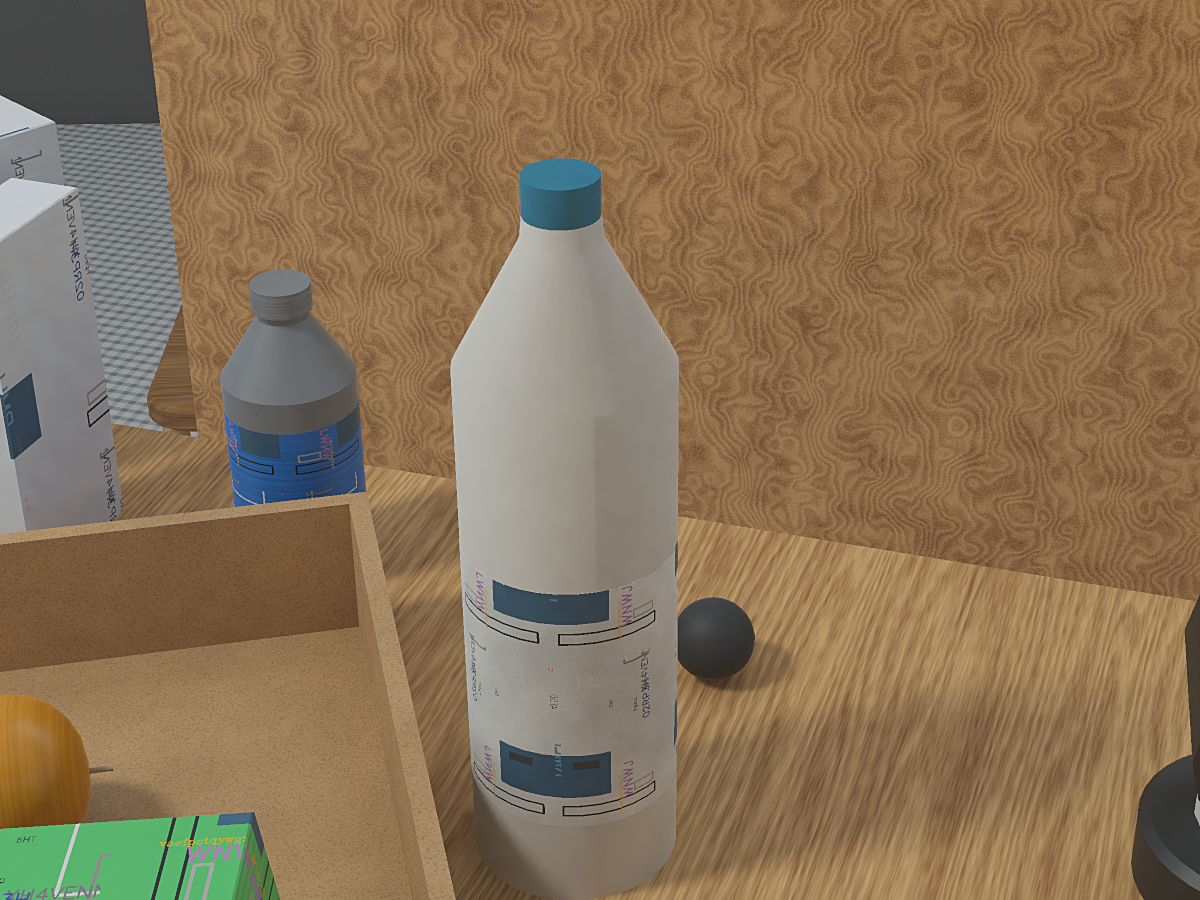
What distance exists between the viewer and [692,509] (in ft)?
4.892

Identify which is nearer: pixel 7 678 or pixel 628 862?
pixel 628 862

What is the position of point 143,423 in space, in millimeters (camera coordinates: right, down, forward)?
(-650, -38, 3116)

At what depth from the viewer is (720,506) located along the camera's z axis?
148.2 cm

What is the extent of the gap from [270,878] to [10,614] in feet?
0.963

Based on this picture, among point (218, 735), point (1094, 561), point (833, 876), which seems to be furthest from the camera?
point (1094, 561)

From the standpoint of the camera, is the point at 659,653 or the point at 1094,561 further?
the point at 1094,561

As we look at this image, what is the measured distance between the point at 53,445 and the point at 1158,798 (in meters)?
0.571

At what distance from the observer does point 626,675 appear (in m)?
0.871

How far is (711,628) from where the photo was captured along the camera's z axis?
1032mm

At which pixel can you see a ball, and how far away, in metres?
(714, 638), 1.031 metres

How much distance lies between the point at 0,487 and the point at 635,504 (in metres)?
0.413

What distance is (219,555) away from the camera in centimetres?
105.6

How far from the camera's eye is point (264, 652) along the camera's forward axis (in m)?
1.075

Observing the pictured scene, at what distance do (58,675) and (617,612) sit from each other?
343 mm

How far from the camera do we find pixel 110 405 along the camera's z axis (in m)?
3.163

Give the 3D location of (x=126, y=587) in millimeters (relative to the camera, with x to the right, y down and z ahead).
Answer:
(-228, 66, 1055)

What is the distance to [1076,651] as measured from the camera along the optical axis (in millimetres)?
1072
